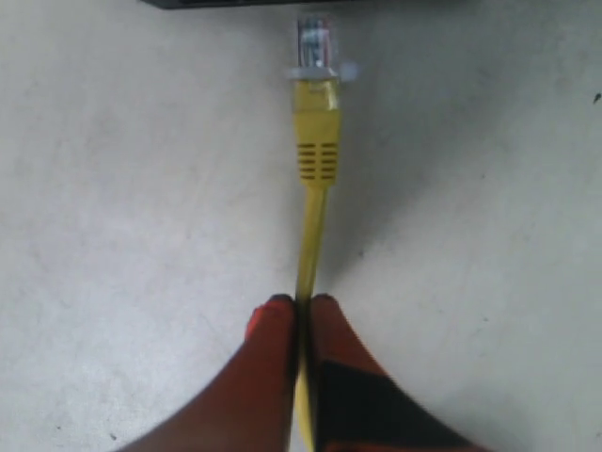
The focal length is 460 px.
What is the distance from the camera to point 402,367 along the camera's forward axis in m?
0.150

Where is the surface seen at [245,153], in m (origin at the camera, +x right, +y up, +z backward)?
(-0.015, 0.014, -0.127)

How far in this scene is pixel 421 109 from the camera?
0.413ft

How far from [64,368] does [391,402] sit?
0.114 meters

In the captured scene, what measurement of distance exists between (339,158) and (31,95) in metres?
0.082

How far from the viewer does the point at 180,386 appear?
0.485 ft

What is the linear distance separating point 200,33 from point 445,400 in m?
0.136

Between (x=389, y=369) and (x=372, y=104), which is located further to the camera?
(x=389, y=369)

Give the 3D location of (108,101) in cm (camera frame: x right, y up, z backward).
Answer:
(-5.0, 2.7, -12.1)

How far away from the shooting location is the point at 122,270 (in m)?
0.135

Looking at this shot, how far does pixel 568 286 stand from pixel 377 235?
0.062 m

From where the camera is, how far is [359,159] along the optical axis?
0.129 m

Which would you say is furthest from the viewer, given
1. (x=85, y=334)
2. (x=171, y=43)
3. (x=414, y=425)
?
(x=85, y=334)

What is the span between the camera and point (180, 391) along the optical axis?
0.487 feet

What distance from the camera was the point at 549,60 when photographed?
124 millimetres

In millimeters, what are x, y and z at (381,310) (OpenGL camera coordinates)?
(25, -32, -143)

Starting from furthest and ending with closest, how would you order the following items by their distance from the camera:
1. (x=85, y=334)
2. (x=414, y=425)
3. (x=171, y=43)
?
(x=85, y=334), (x=171, y=43), (x=414, y=425)

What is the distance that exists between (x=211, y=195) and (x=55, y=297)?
0.056m

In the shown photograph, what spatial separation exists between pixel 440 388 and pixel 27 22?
159 millimetres

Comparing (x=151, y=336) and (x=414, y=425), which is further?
(x=151, y=336)

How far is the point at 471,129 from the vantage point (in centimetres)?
12.8

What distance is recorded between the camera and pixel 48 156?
125 millimetres
